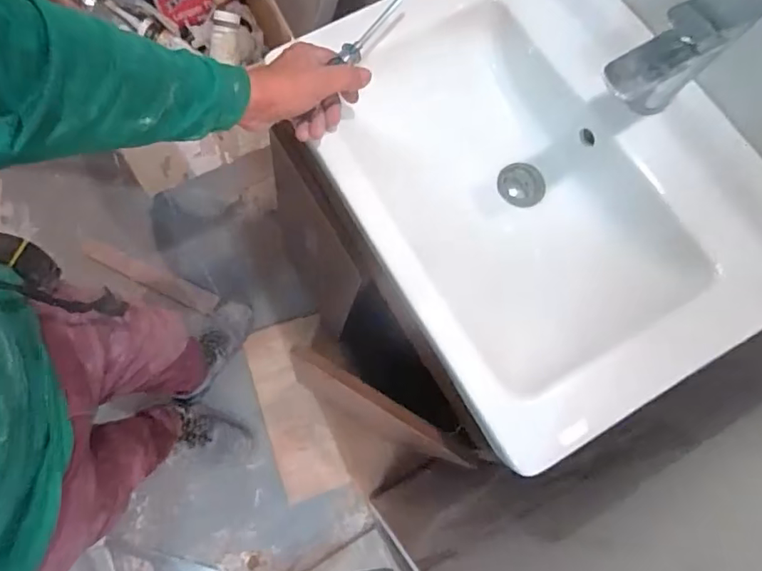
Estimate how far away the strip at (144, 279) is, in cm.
140.1
